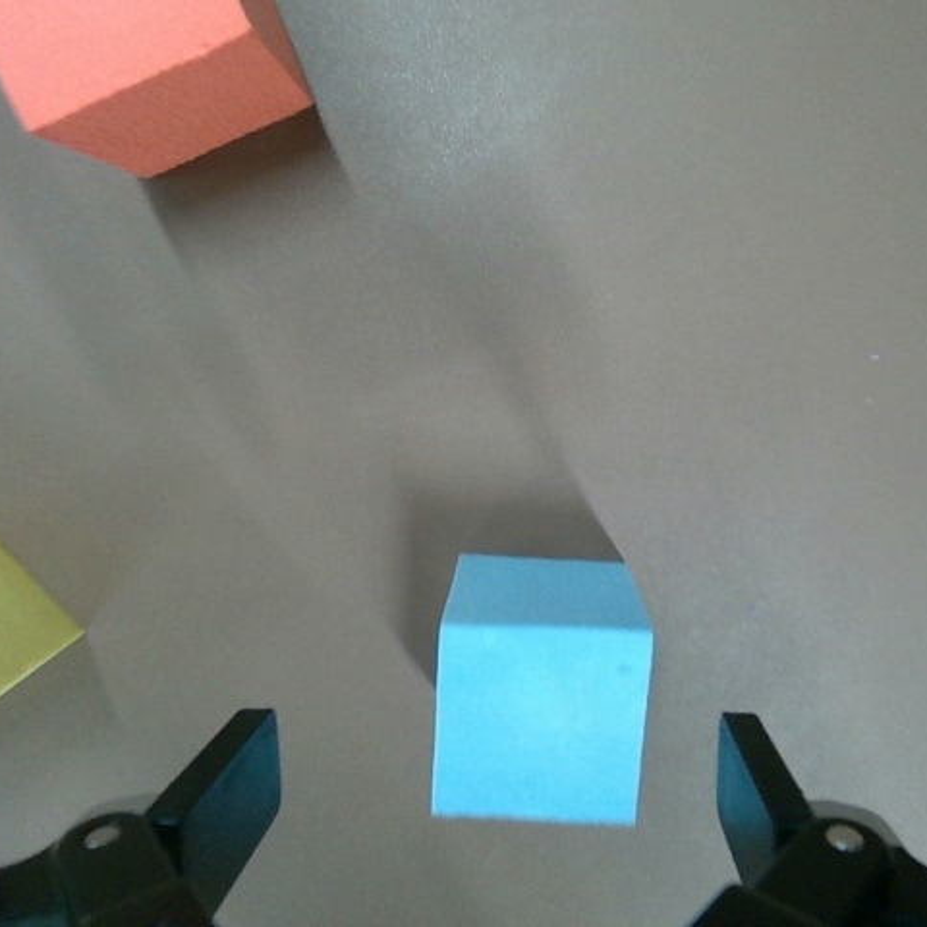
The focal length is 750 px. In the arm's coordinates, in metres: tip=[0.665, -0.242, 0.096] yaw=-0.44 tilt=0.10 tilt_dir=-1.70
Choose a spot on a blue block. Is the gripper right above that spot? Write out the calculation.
Blue block: pixel (543, 688)
Where the gripper would land: (502, 663)
Offset right in the picture ≈ 0.011 m
Offset up in the picture ≈ -0.008 m
Picture right, in the arm's axes = (cos(yaw), sin(yaw)) = (cos(-0.44), sin(-0.44)) = (0.905, -0.426)
Picture up, in the arm's axes = (-sin(yaw), cos(yaw)) = (0.426, 0.905)
Move = offset right × picture right + offset up × picture up = 0.011 × (0.905, -0.426) + (-0.008) × (0.426, 0.905) = (0.007, -0.012) m
Goal = tip + move = (0.665, -0.242) + (0.007, -0.012) = (0.672, -0.254) m
Length of the move = √(0.007² + (-0.012)²) = 0.014 m
Lined up (within 0.02 m)? 0.014 < 0.02, so yes
